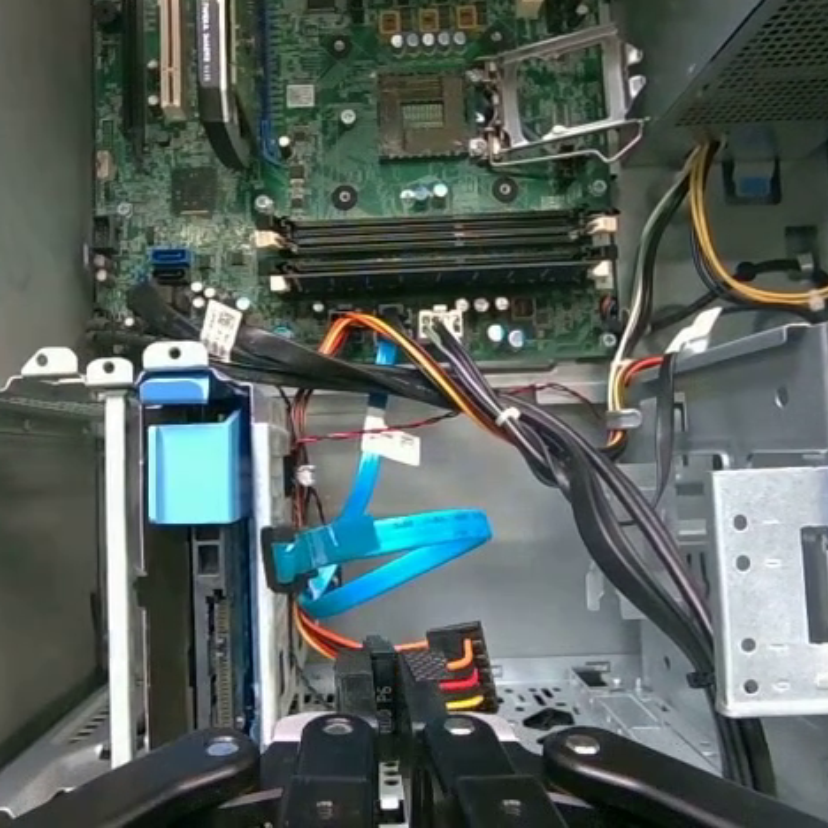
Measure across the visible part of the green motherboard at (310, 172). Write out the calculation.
Real size ≈ 23.9 cm
Edge pixels: (98, 172), (609, 172)
Size in the image = 609 - 98 = 511 px
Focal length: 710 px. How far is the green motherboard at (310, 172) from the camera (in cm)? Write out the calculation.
Depth = focal length × real size / size in the image = 710 × 23.9 / 511 = 33.2 cm
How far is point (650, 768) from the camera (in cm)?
10.1
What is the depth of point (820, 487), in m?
0.173
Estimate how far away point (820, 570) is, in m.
0.172
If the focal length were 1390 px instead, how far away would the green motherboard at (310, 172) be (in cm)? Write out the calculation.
Depth = focal length × real size / size in the image = 1390 × 23.9 / 511 = 65.0 cm
